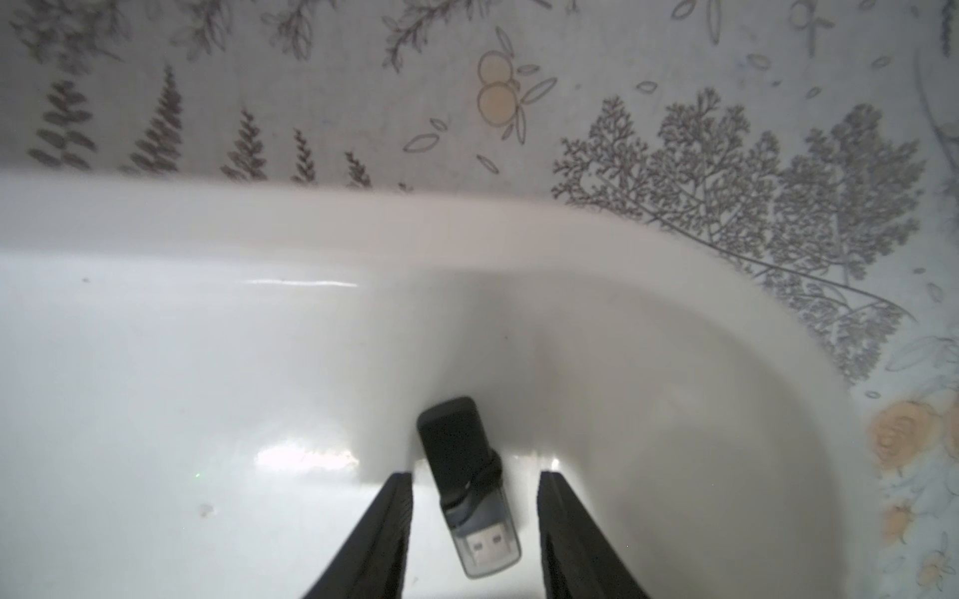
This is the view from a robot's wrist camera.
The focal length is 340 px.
How far do I shift left or right to line up with the black usb flash drive at (464, 482) in centimeters?
The side offset from the fingertips to the black usb flash drive at (464, 482) works out to 0.4 centimeters to the left.

As viewed from the wrist camera, by how much is the black usb flash drive at (464, 482) above or below the gripper's line in centimeters?
In the wrist camera image, the vertical offset of the black usb flash drive at (464, 482) from the gripper's pointing line is 0.2 centimeters up.

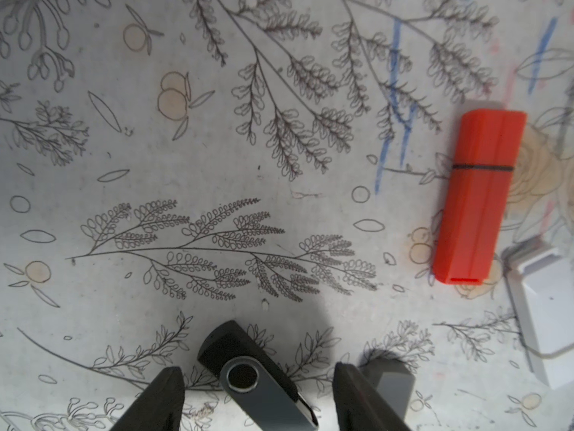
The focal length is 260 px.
How far do I shift left or right to line up with the white drive at (548, 316) in centimeters?
The side offset from the fingertips to the white drive at (548, 316) works out to 11.0 centimeters to the right.

As viewed from the wrist camera, by how much is the white drive at (548, 316) above or below the gripper's line in centimeters?
In the wrist camera image, the vertical offset of the white drive at (548, 316) from the gripper's pointing line is 1.8 centimeters up.

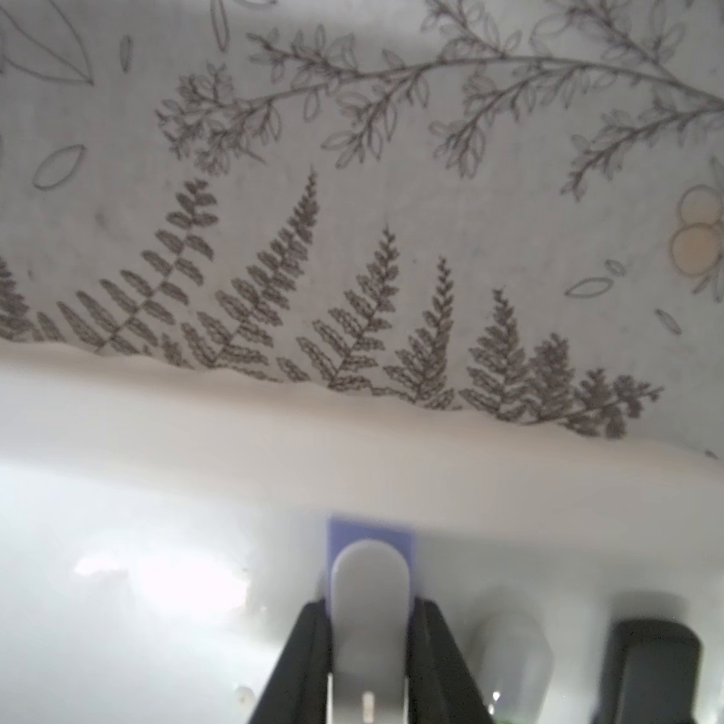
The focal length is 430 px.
How far do I shift left or right to line up with the dark drive at (647, 681) in centimeters?
The side offset from the fingertips to the dark drive at (647, 681) works out to 5.9 centimeters to the right.

As viewed from the wrist camera, by how much is the dark drive at (647, 681) above or below the gripper's line in centimeters?
In the wrist camera image, the vertical offset of the dark drive at (647, 681) from the gripper's pointing line is 0.7 centimeters down.

